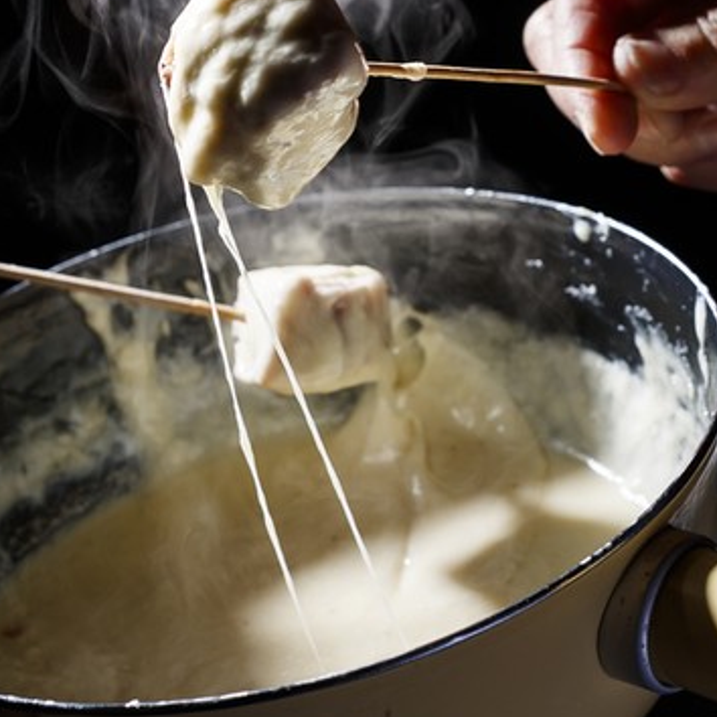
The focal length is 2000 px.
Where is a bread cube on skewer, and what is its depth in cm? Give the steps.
Position in the image: (312, 327)
Opposite edges: (233, 331), (389, 323)
Apparent size = √((389 − 233)² + (331 − 323)²) = 156 px
Physical size ≈ 4.0 cm
Depth = focal length × physical size / apparent size = 2000 × 4.0 / 156 = 51.3 cm
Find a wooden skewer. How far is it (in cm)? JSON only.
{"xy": [69, 282], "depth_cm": 50.0}
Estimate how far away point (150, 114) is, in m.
0.59
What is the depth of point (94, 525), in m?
0.55
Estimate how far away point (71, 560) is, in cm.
53.8
